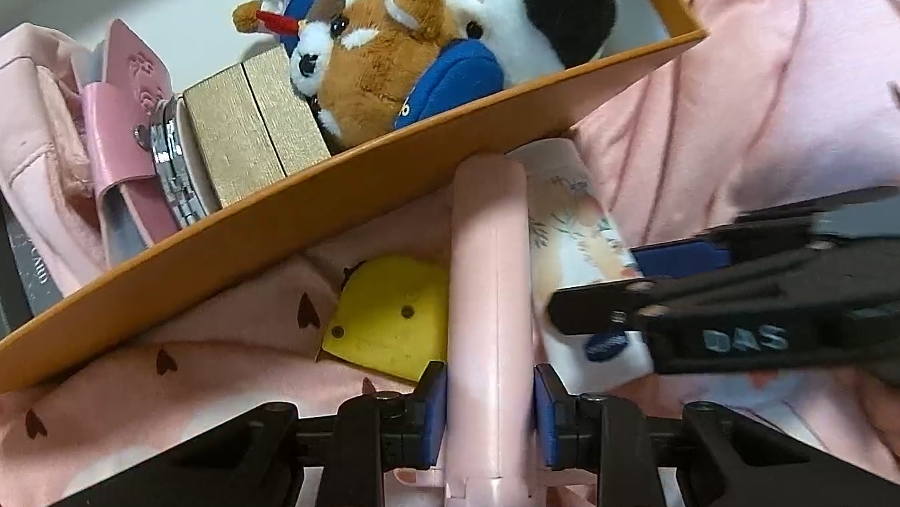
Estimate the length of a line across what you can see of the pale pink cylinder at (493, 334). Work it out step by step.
Physical span ~ 2.6 cm
Opposite edges: (449, 334), (533, 334)
Span in pixels = 533 - 449 = 84 px
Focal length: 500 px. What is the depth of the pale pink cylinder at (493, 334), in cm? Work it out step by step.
Depth = focal length * physical span / span in pixels = 500 * 2.6 / 84 = 15.5 cm
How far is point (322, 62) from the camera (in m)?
0.152
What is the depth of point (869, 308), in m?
0.097
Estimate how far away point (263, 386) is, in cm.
18.8
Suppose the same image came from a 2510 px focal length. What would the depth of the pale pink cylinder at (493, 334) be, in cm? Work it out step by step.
Depth = focal length * physical span / span in pixels = 2510 * 2.6 / 84 = 77.7 cm
